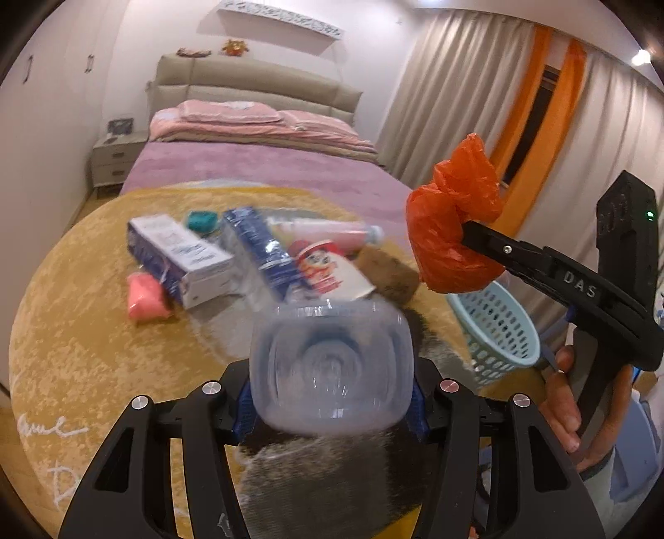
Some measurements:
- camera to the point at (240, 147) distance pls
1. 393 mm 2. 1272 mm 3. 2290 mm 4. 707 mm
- 2. 1272 mm
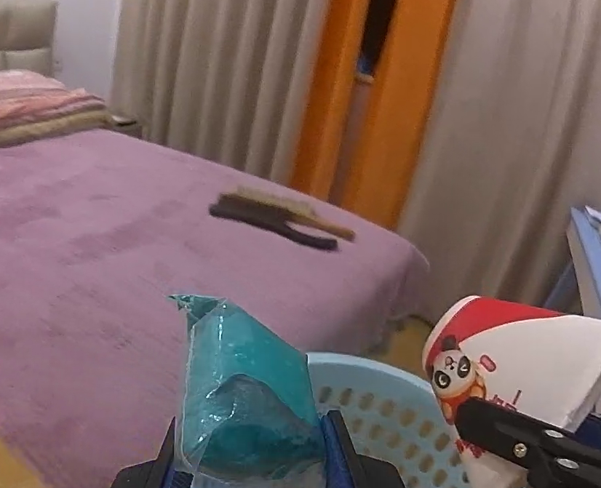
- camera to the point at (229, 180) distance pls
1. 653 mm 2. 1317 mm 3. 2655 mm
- 2. 1317 mm
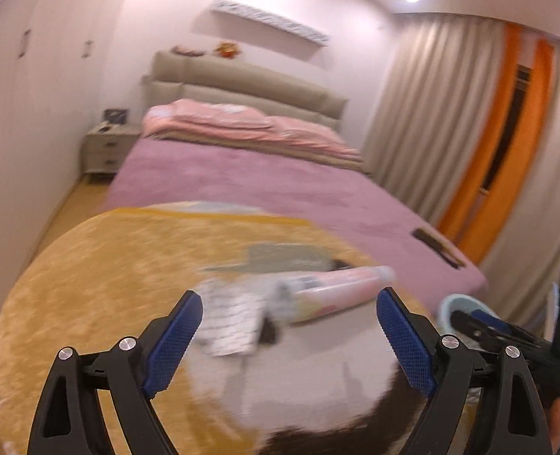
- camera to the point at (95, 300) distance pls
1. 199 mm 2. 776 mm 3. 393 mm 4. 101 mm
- 1. 199 mm
